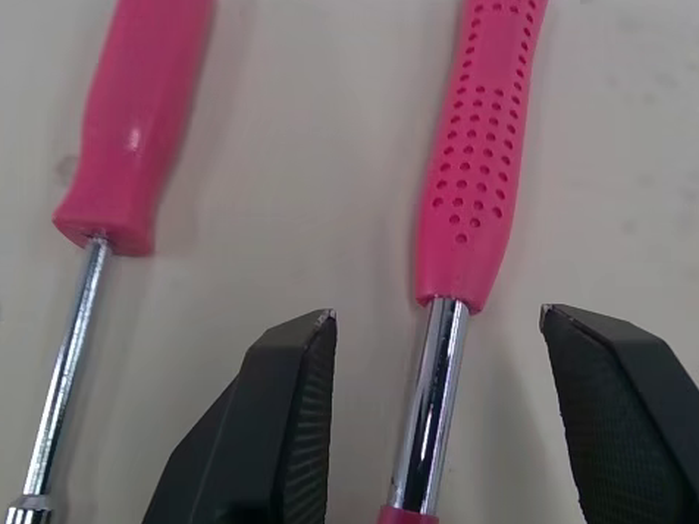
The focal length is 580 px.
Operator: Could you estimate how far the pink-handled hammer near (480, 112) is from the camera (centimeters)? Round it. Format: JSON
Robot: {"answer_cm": 14}
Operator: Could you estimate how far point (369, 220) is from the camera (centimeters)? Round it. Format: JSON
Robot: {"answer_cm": 14}
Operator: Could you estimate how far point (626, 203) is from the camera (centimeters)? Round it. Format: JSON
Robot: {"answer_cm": 14}
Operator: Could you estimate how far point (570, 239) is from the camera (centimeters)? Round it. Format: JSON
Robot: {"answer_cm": 13}
